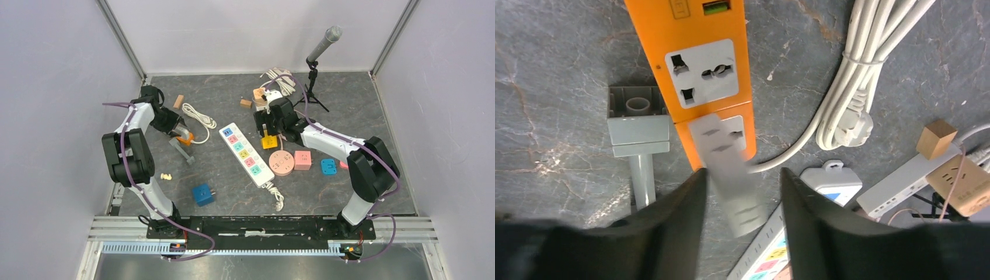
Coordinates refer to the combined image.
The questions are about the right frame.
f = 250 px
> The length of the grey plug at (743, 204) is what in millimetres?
68 millimetres.
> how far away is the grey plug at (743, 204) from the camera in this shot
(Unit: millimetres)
127 millimetres.
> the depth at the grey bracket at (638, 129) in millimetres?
138 millimetres.
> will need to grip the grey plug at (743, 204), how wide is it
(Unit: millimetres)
20 millimetres.
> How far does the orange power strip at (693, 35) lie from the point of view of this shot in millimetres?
112 millimetres.
